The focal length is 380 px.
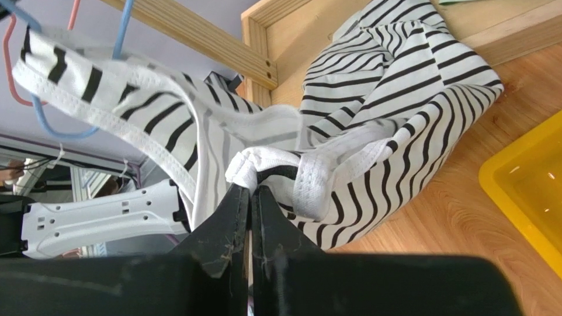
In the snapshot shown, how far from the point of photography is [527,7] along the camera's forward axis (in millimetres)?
408

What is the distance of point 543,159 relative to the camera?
36.4 cm

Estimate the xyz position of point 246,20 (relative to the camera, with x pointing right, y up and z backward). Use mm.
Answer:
(-59, 235, -632)

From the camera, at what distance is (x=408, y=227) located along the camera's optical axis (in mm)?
446

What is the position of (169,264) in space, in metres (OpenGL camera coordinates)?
(-0.010, -0.010, -0.034)

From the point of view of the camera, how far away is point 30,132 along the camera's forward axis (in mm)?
670

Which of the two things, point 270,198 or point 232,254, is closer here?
point 232,254

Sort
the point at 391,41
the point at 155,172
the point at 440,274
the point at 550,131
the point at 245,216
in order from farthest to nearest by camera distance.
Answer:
the point at 155,172
the point at 391,41
the point at 550,131
the point at 245,216
the point at 440,274

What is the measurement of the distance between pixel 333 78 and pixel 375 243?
0.677 feet

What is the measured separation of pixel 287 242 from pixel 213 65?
69.3cm

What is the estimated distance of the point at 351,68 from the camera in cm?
46.8

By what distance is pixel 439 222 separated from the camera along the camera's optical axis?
0.427 meters

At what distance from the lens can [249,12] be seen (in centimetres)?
63.2

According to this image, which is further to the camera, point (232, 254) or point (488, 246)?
point (488, 246)

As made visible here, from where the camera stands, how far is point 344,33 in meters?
0.536

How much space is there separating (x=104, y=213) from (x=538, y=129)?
47.6cm

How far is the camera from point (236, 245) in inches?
3.28

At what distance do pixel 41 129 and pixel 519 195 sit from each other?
0.749 metres

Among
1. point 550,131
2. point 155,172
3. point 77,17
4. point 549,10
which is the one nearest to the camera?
point 550,131

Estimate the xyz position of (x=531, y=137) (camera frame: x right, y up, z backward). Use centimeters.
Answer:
(21.4, 1.8, -33.6)

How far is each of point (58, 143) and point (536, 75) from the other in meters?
0.764

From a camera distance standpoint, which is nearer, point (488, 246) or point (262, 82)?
point (488, 246)

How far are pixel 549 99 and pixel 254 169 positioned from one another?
1.224 ft
